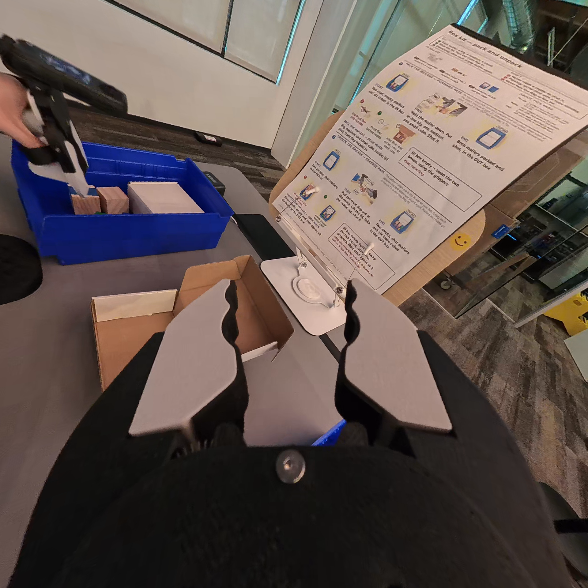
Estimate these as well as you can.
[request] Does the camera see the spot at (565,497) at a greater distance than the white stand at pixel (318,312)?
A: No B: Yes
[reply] B
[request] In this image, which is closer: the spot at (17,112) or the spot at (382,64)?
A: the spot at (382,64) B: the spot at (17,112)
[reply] B
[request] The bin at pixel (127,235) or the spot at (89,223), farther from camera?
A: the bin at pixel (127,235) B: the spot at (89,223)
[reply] A
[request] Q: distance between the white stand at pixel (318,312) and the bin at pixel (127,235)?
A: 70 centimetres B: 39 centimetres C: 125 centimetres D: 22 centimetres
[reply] B
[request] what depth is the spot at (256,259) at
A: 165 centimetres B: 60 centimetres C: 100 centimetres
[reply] B
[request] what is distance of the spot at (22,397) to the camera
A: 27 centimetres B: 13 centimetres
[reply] A
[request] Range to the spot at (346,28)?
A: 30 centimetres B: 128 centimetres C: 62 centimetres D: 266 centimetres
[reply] D
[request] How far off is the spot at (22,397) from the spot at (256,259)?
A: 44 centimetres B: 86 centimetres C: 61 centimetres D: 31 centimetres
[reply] A
